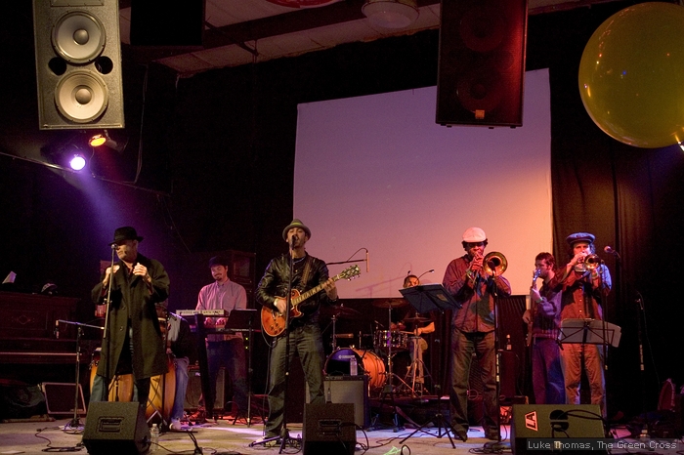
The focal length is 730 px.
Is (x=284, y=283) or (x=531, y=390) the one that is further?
(x=531, y=390)

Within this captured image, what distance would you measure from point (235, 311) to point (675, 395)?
5205mm

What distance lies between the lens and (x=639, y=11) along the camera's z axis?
459cm

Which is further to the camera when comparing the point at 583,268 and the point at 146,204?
the point at 146,204

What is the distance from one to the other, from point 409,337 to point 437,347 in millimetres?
760

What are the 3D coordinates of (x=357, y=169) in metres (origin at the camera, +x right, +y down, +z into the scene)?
(0.24, -0.92, 11.54)

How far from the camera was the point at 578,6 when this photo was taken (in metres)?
10.3

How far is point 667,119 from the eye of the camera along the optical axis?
4488 mm

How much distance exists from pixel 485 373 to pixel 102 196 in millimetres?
7119

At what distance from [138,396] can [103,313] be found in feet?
10.9

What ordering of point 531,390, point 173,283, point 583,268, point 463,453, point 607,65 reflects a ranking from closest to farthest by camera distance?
point 607,65 < point 463,453 < point 583,268 < point 531,390 < point 173,283

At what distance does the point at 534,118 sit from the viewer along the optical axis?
10086 millimetres

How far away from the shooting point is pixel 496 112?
19.6 ft

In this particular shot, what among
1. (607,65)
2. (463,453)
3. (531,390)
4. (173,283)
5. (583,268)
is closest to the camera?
(607,65)

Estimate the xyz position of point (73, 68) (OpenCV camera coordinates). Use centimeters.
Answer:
(-214, -126, 581)

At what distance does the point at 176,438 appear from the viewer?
7.17 metres

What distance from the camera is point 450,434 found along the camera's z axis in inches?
308

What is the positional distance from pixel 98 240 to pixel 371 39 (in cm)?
545

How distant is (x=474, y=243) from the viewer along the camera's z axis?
24.6 ft

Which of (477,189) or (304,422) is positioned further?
(477,189)

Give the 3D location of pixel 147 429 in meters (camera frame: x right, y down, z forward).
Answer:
(-1.46, 1.51, 5.45)

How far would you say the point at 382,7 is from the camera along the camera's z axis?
9.73m

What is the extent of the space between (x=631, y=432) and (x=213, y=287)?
6030 mm
